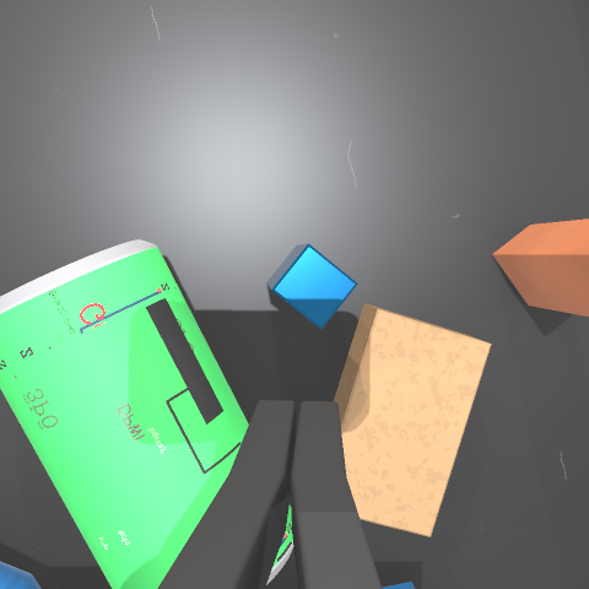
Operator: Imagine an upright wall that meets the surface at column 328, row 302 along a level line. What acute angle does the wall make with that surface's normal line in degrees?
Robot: around 0 degrees
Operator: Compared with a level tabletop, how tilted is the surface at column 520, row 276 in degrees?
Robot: around 90 degrees
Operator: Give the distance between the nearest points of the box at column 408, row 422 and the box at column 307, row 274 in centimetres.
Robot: around 1.6 centimetres
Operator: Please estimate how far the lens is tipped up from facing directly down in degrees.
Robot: around 5 degrees
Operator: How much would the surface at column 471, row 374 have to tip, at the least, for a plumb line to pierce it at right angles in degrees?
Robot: around 0 degrees
